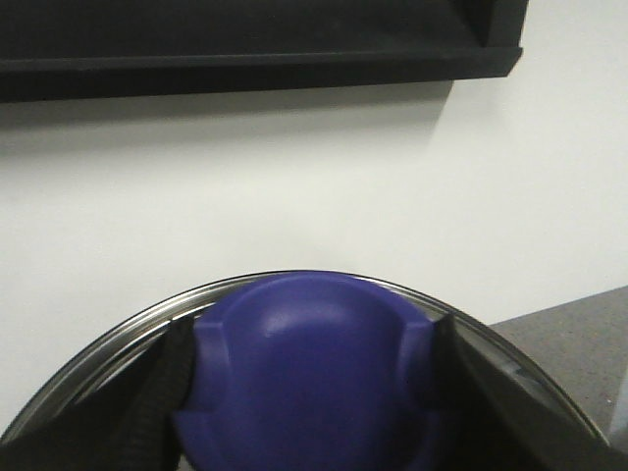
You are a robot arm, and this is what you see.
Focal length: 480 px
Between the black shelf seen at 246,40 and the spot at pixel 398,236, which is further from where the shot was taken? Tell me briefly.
The spot at pixel 398,236.
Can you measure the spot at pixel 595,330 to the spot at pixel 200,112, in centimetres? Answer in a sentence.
The distance is about 50.4 cm.
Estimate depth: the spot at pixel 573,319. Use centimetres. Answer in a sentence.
That's 58.6 cm.
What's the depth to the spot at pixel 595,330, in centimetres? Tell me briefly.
About 56.9 cm from the camera.
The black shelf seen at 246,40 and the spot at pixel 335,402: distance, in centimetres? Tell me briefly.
27.2 cm
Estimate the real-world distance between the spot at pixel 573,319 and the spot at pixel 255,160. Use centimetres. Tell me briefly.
Best guess: 43.7 cm.
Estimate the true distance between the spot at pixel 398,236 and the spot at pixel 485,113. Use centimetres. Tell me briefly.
~14.9 cm
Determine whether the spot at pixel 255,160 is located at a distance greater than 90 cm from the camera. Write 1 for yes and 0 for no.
0
